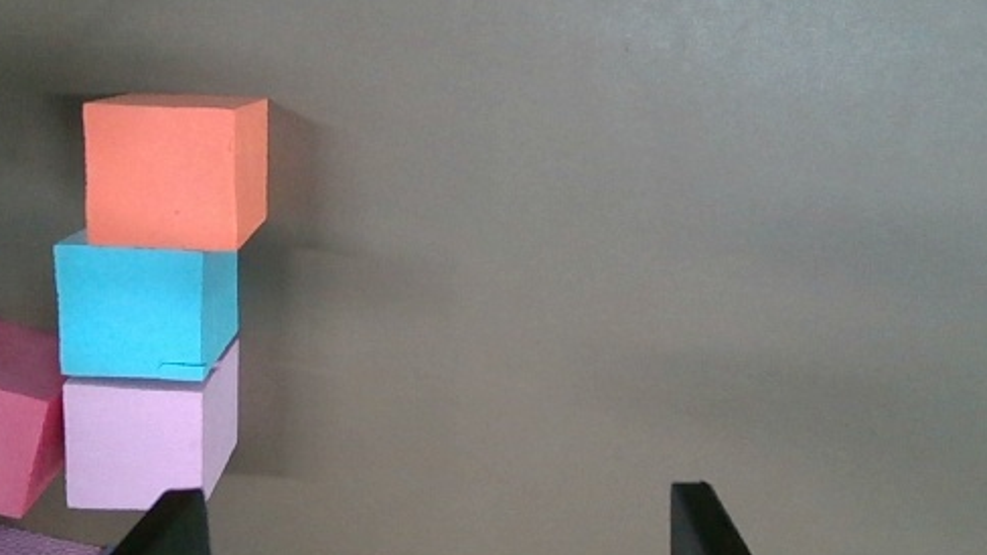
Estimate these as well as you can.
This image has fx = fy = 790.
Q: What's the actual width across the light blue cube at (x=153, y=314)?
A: Around 78 millimeters across.
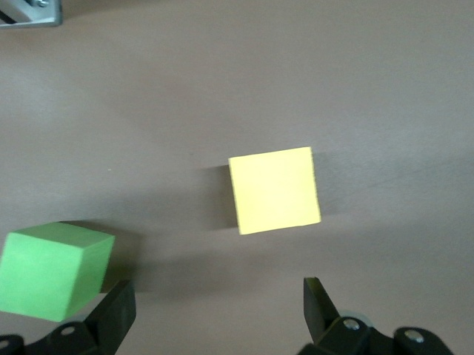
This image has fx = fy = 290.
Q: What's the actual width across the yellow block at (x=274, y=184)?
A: Around 63 millimeters across.
